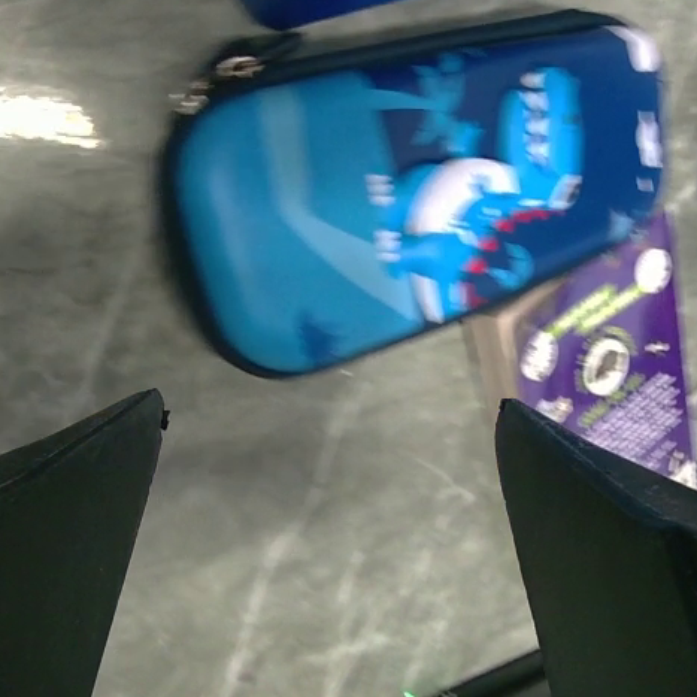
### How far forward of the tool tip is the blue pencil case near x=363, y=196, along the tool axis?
7.4 cm

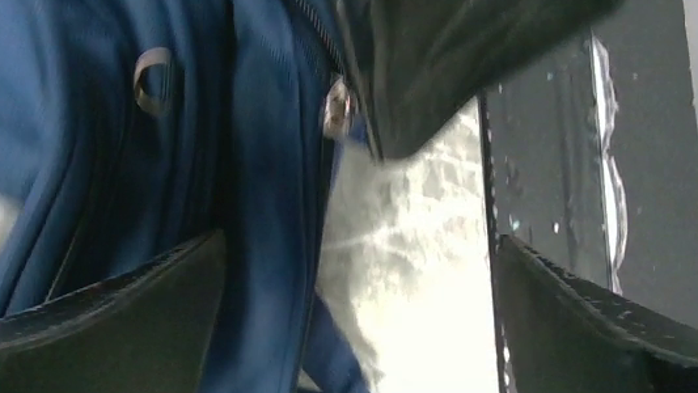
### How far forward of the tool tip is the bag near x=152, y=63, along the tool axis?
3.6 cm

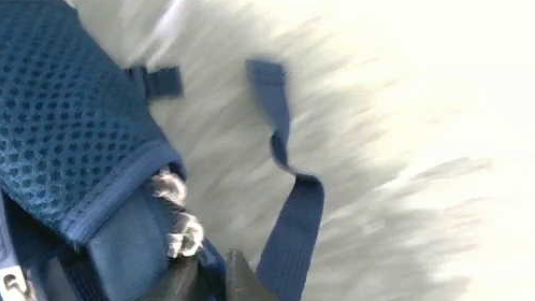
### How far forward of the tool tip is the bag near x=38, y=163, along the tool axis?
0.7 cm

